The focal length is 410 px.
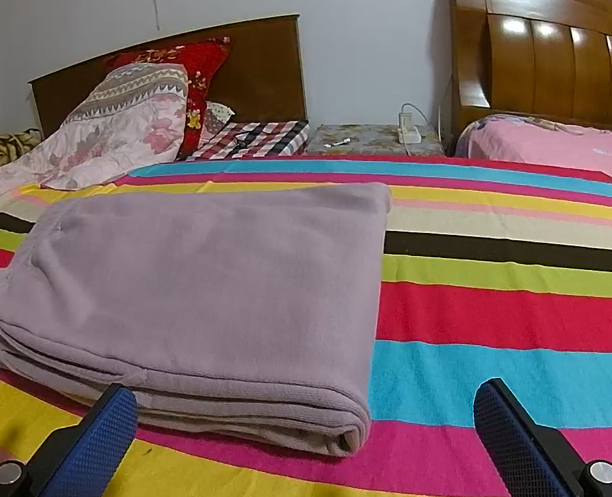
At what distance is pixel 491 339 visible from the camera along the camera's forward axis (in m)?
0.251

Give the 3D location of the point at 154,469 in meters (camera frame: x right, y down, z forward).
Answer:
(-0.079, 0.113, 0.180)

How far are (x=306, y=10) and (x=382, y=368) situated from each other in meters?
1.603

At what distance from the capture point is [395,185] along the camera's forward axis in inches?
19.57

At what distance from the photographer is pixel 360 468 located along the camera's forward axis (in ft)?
0.583

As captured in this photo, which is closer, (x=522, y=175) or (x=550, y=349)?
(x=550, y=349)

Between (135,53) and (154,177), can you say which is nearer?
(154,177)

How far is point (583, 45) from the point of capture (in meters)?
1.171

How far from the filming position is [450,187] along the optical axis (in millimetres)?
487

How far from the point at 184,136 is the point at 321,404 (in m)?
1.309

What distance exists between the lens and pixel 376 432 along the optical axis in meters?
0.198

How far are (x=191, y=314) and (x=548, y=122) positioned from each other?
1.436 meters

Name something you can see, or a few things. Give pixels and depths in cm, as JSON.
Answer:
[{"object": "striped blanket", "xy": [569, 325], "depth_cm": 25.2}]

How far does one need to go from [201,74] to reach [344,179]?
46.51 inches

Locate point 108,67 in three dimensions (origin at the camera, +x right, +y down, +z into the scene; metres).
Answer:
(-0.890, -0.838, 1.585)

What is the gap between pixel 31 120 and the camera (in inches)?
73.50

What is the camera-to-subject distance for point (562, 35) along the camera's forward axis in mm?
1184

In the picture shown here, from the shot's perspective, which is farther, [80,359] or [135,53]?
[135,53]
